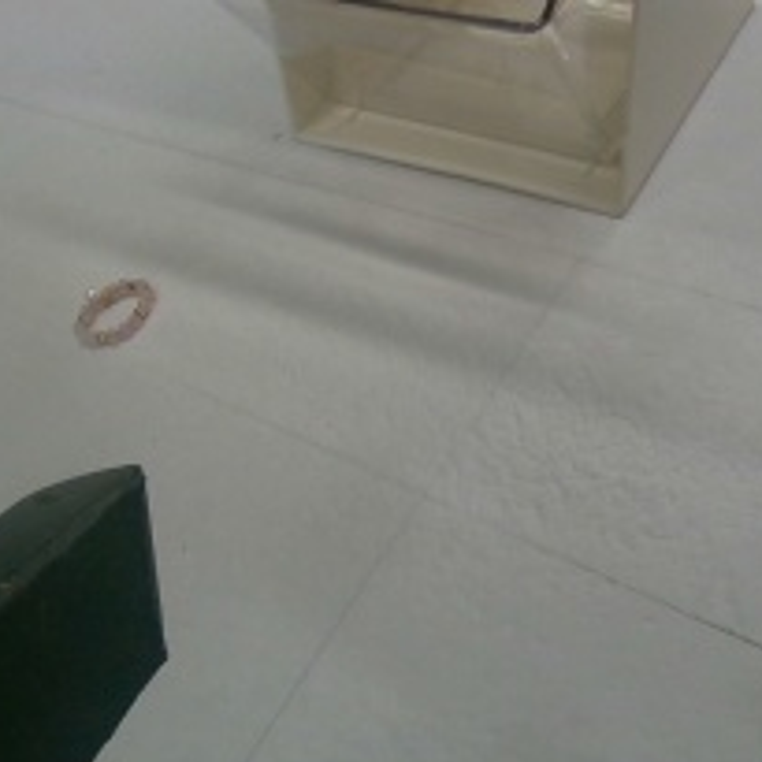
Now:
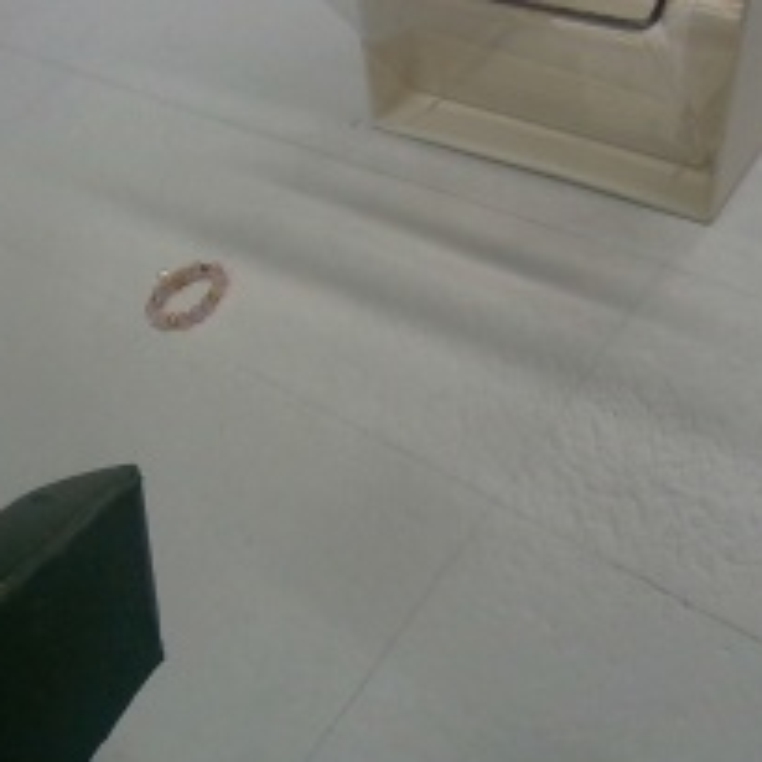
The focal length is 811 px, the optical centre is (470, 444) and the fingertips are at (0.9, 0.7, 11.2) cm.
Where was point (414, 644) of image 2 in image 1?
[349, 639]
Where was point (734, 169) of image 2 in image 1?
[641, 163]
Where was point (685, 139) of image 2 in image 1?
[594, 138]
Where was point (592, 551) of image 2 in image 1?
[519, 537]
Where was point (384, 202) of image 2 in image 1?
[308, 212]
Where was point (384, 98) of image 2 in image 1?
[304, 111]
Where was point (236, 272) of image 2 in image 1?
[163, 288]
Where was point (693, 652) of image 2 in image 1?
[618, 626]
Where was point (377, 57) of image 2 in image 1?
[294, 72]
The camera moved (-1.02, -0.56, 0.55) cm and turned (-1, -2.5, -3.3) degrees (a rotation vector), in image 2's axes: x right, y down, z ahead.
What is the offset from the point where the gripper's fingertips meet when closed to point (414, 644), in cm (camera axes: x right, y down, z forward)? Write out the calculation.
Same point in image 1: (349, 639)
Lens distortion: small
Without the rotation = (349, 639) rotated by (1, 2.5, 3.3) degrees = (375, 617)
Parallax in x = 375 − 414 = -39 px
Pixels from centre = 375 − 470 = -95 px
Depth = (focal length × move right − pixels from centre × move ahead) ÷ parallax = (811 × (-1.02) − (-95) × 0.55) ÷ (-39) = (-827.22 − (-52.25)) ÷ (-39) = -774.97 ÷ (-39) = 19.9 cm
Right of the camera = (x − centre x) × depth ÷ focal length = (414 − 470) × 19.9 ÷ 811 = -1.4 cm
Down from the camera = (y − centre y) × depth ÷ focal length = (644 − 444) × 19.9 ÷ 811 = 4.9 cm
Offset = (right, down, depth) − fingertips = (-1.4, 4.9, 19.9) − (0.9, 0.7, 11.2) = (-2.3, 4.2, 8.7) cm
Would closing now pinch that exact spot? no
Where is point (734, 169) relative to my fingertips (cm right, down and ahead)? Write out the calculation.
Same point in image 1: (641, 163)
Lens distortion: small
Without the rotation = (641, 163) rotated by (1, 2.5, 3.3) degrees = (696, 155)
Parallax in x = 696 − 734 = -38 px
Pixels from centre = 696 − 470 = 226 px
Depth = (focal length × move right − pixels from centre × move ahead) ÷ parallax = (811 × (-1.02) − 226 × 0.55) ÷ (-38) = (-827.22 − 124.3) ÷ (-38) = -951.52 ÷ (-38) = 25.0 cm
Right of the camera = (x − centre x) × depth ÷ focal length = (734 − 470) × 25.0 ÷ 811 = 8.1 cm
Down from the camera = (y − centre y) × depth ÷ focal length = (169 − 444) × 25.0 ÷ 811 = -8.5 cm
Offset = (right, down, depth) − fingertips = (8.1, -8.5, 25.0) − (0.9, 0.7, 11.2) = (7.2, -9.2, 13.8) cm
Would closing now pinch that exact spot? no
